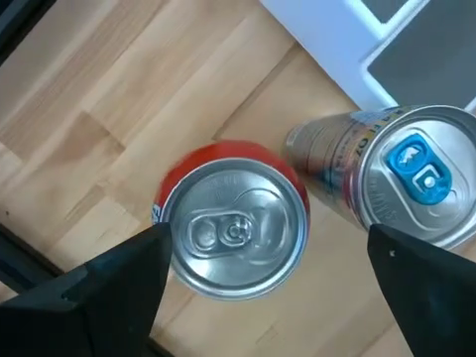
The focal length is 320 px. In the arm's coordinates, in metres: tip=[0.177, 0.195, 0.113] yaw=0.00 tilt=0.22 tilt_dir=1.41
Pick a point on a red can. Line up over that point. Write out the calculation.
Red can: at (231, 233)
Going straight down, the gripper lands at: (269, 231)
Gap right in the picture ≈ -0.013 m
Gap up in the picture ≈ 0.000 m
Picture right, in the arm's axes = (cos(yaw), sin(yaw)) = (cos(0.00), sin(0.00)) = (1.000, 0.000)
Picture up, in the arm's axes = (-sin(yaw), cos(yaw)) = (0.000, 1.000)
Move = gap right · picture right + gap up · picture up = -0.013 · (1.000, 0.000) + 0.000 · (0.000, 1.000) = (-0.013, 0.000) m
New position = tip + move = (0.177, 0.195) + (-0.013, 0.000) = (0.164, 0.195) m
Length of the move = √((-0.013)² + 0.000²) = 0.013 m
Already lined up (within 0.02 m)? 0.013 < 0.02, so yes
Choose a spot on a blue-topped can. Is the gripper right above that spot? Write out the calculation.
Blue-topped can: at (417, 178)
Going straight down, the gripper lands at: (269, 231)
Gap right in the picture ≈ 0.045 m
Gap up in the picture ≈ 0.020 m
Picture right, in the arm's axes = (cos(yaw), sin(yaw)) = (cos(0.00), sin(0.00)) = (1.000, 0.000)
Picture up, in the arm's axes = (-sin(yaw), cos(yaw)) = (0.000, 1.000)
Move = gap right · picture right + gap up · picture up = 0.045 · (1.000, 0.000) + 0.020 · (0.000, 1.000) = (0.045, 0.020) m
New position = tip + move = (0.177, 0.195) + (0.045, 0.020) = (0.222, 0.215) m
Length of the move = √(0.045² + 0.020²) = 0.049 m
Lined up (within 0.02 m)? 0.049 ≥ 0.02, so no
